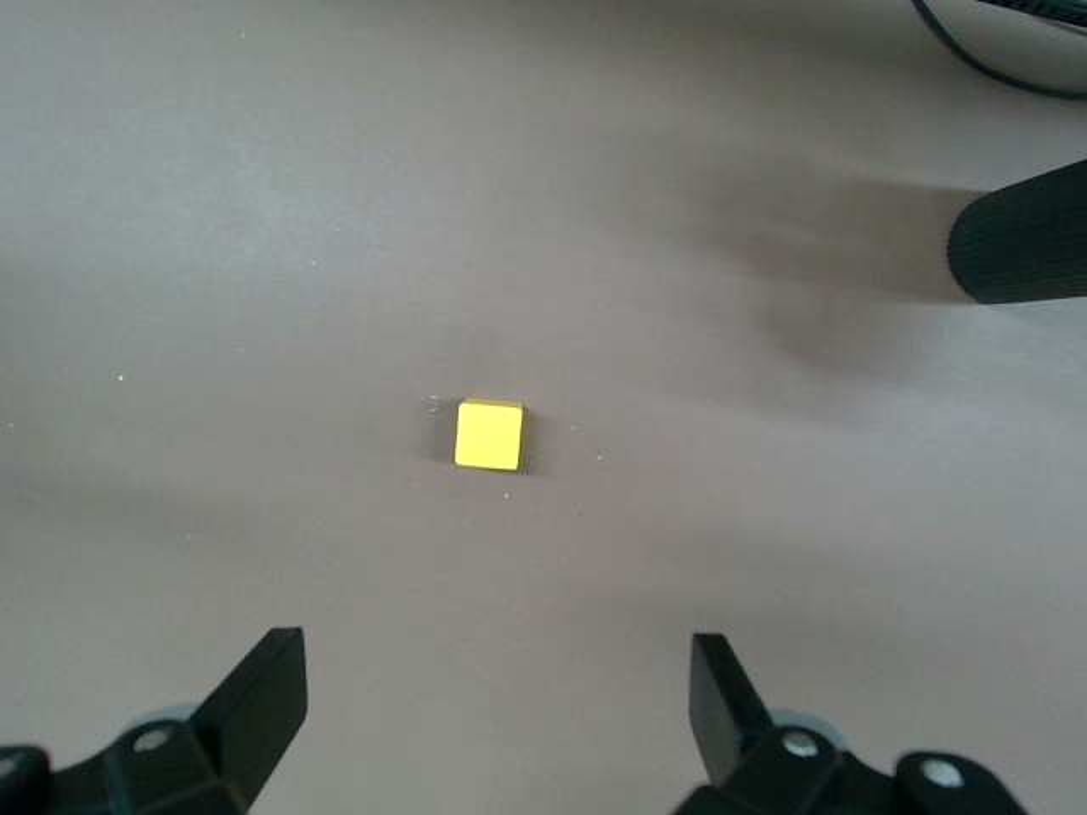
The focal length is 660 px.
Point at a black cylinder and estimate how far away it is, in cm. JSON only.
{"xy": [1016, 245], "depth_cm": 46.8}
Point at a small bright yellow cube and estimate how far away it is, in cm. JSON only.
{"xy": [488, 425], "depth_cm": 51.6}
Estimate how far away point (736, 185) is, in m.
0.55
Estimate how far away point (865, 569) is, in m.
0.59
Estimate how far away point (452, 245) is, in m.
0.55
